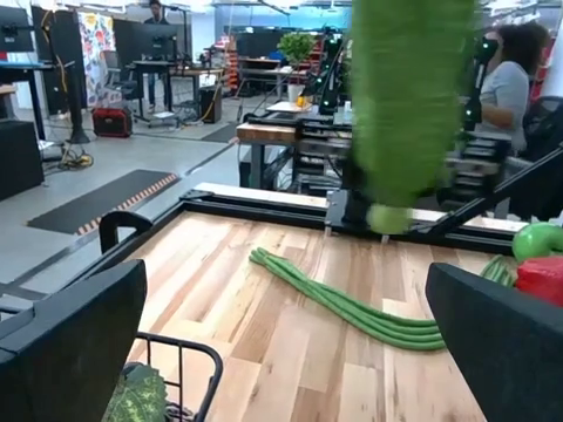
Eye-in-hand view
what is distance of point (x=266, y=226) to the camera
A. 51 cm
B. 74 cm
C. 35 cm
B. 74 cm
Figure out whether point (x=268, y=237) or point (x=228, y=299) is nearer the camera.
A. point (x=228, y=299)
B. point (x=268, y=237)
A. point (x=228, y=299)
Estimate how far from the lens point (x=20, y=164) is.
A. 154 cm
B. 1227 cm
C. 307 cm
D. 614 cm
C. 307 cm
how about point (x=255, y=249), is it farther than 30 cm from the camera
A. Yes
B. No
A. Yes
